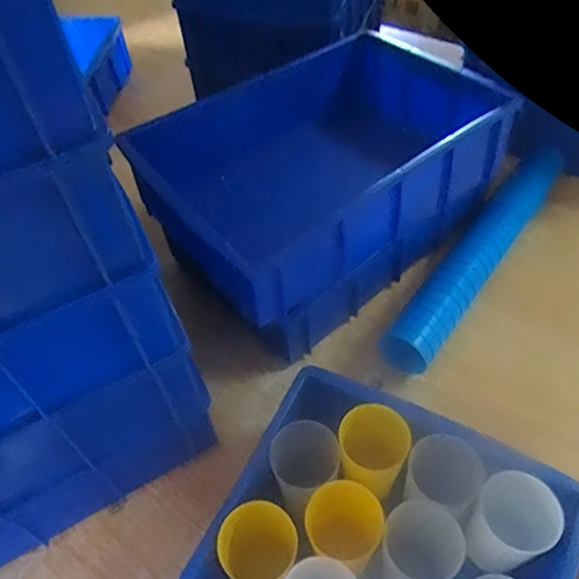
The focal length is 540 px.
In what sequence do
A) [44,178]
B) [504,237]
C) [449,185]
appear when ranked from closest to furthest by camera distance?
[44,178] → [449,185] → [504,237]

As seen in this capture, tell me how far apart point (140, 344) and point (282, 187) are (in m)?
0.412

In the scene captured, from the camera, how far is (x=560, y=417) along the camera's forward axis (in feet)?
2.017

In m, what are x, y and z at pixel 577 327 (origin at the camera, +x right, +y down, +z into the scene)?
(0.373, 0.049, 0.695)

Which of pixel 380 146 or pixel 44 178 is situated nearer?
pixel 44 178

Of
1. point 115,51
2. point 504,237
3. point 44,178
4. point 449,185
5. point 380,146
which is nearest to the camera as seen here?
point 44,178

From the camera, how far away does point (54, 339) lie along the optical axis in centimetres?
36.6

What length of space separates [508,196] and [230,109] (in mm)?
417

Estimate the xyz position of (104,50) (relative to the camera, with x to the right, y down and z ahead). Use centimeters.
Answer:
(-37.2, -48.0, 107.7)

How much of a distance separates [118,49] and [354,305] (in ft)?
2.766

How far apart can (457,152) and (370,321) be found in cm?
23.3

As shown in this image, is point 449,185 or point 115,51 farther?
point 115,51

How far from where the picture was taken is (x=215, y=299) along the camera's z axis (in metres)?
0.795

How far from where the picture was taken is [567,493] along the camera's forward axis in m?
0.445

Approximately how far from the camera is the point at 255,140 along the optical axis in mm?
752

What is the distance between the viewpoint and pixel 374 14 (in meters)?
1.193

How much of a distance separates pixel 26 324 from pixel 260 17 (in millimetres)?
880

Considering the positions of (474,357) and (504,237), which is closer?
(474,357)

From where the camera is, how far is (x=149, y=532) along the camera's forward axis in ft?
1.770

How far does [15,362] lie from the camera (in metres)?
0.361

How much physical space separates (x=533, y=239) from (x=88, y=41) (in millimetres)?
948

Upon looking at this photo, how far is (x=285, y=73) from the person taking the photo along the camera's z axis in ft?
2.537

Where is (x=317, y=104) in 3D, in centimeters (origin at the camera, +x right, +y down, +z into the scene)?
(4.4, -28.6, 82.8)
